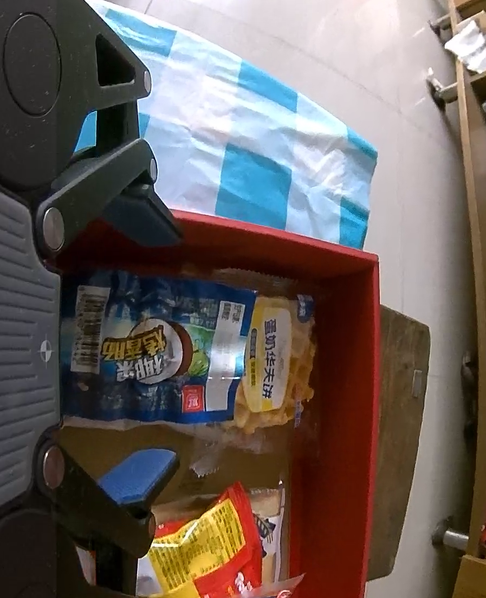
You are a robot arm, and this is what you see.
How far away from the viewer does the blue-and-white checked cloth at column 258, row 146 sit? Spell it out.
Twenty-eight centimetres.
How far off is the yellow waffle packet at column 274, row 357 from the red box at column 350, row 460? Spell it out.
Eight centimetres.
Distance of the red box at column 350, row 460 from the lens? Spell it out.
Twenty-three centimetres.
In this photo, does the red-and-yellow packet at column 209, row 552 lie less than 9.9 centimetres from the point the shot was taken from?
No.
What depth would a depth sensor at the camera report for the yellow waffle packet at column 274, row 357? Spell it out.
Twenty-two centimetres.
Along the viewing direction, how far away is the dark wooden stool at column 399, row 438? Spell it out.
Thirty-six centimetres.
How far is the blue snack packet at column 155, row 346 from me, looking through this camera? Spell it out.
Eighteen centimetres.
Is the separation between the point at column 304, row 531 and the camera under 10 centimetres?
No.
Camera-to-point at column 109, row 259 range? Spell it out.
Twenty centimetres.
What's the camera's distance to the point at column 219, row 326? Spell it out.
Nineteen centimetres.
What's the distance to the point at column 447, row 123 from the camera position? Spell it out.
Ninety-three centimetres.
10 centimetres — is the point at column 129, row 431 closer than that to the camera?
No.
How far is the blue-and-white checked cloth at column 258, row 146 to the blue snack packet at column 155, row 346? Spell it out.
Seventeen centimetres.
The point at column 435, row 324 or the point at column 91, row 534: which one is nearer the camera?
The point at column 91, row 534.
